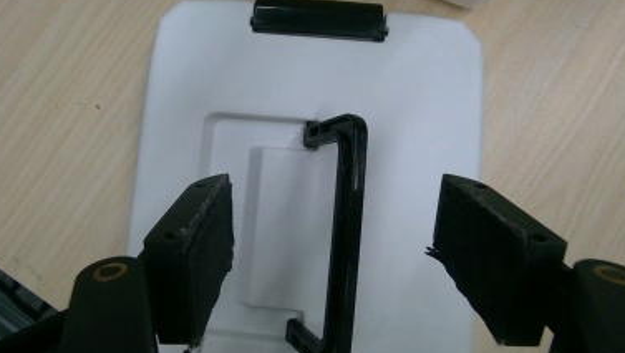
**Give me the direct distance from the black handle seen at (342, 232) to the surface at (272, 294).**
roughly 6 cm

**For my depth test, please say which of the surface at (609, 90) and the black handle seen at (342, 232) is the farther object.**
the surface at (609, 90)

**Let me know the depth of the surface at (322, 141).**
roughly 17 cm

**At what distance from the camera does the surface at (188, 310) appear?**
roughly 7 cm

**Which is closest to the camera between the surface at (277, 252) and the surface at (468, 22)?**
the surface at (277, 252)

